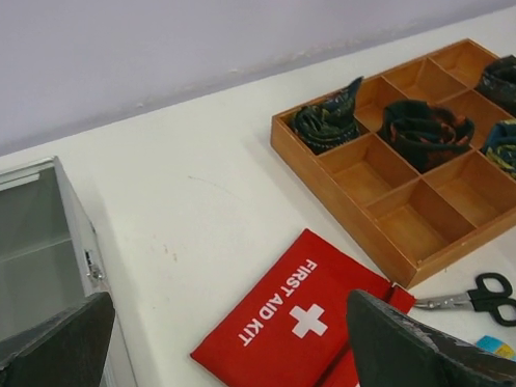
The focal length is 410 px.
1. Ignoring left-right and up-down, how far ahead of the fingers along the approach axis is the red pouch at pixel (x=279, y=351) in cm? A rough figure will do.
8 centimetres
2. How far must the jaws travel forward to reach the level of the brown wooden compartment tray at pixel (x=415, y=221) in cm? A rough figure will do.
24 centimetres
3. what sideways move puts the gripper in line with the brown wooden compartment tray at pixel (x=415, y=221) in cm? A rough figure will do.
Right by 21 centimetres
4. how much left or right till im lined up with the red pouch at pixel (x=279, y=351)
In cm, please. A rough figure will do.
Right by 4 centimetres
